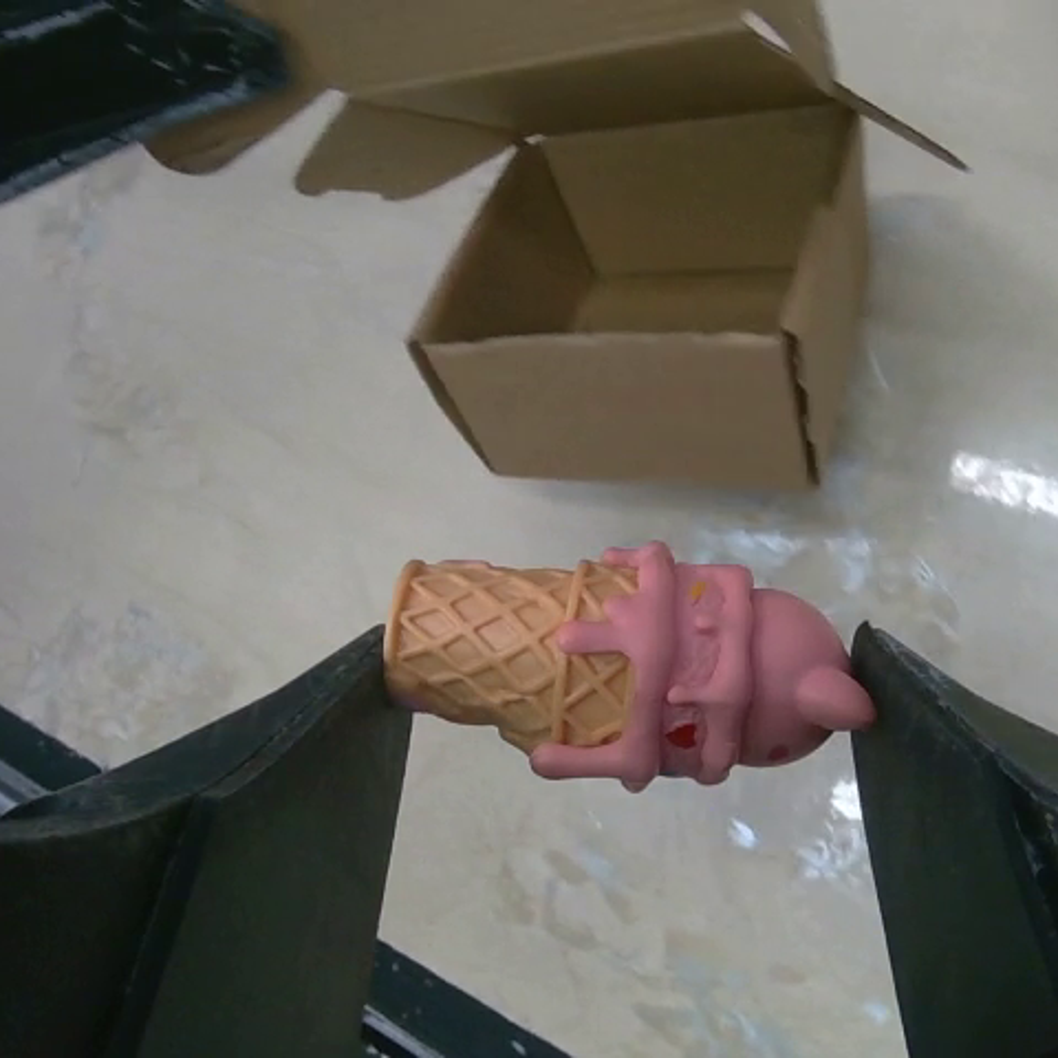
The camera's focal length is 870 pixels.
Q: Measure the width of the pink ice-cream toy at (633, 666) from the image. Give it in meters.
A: 0.037 meters.
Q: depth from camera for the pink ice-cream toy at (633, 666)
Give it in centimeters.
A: 12.1 centimeters.
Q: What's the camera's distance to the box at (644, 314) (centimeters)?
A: 31.3 centimeters.
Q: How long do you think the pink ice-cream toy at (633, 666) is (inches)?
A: 2.6 inches.
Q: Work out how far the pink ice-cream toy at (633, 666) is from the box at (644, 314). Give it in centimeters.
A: 21.7 centimeters.
